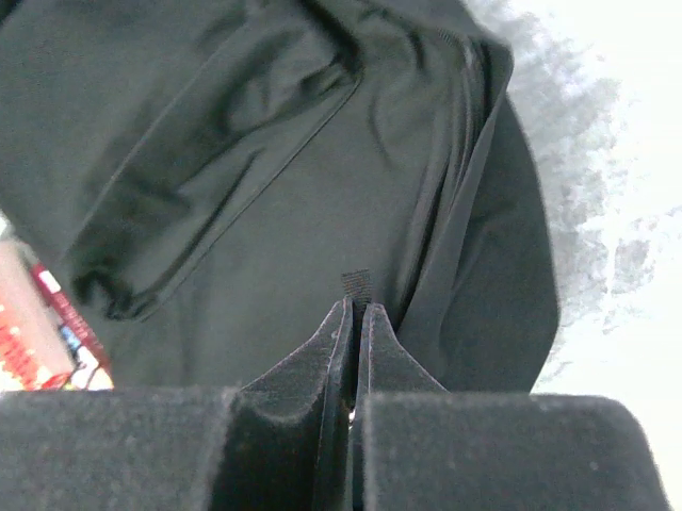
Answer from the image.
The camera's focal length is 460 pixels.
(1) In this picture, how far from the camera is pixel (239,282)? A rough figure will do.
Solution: 299 mm
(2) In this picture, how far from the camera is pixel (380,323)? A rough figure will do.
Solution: 120 mm
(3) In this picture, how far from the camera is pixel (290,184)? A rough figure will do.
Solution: 279 mm
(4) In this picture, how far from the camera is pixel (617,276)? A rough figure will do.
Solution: 221 mm
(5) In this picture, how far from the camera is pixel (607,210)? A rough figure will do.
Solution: 220 mm
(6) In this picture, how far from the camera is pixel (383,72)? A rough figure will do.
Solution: 251 mm
